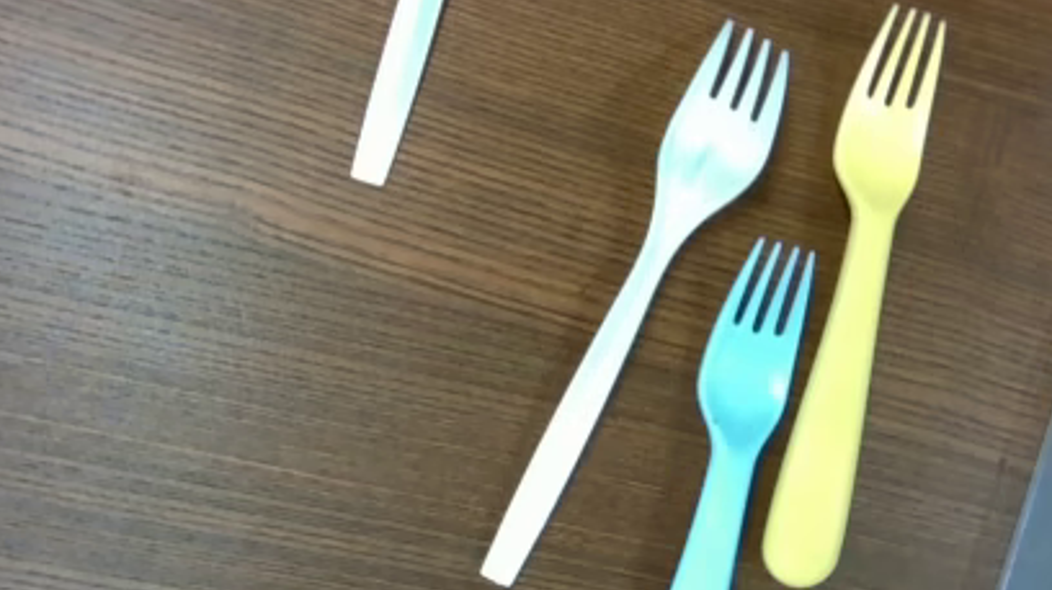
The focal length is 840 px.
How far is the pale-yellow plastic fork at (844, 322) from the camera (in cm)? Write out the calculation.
Actual size ≈ 16.7 cm
Edge pixels: (793, 586), (905, 15)
Size in pixels = √((905 − 793)² + (586 − 15)²) = 582 px
Distance = focal length × actual size ÷ size in pixels = 840 × 16.7 ÷ 582 = 24.1 cm
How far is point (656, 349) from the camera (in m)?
0.23
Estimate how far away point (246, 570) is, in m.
0.22
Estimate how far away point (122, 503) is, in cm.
21.2
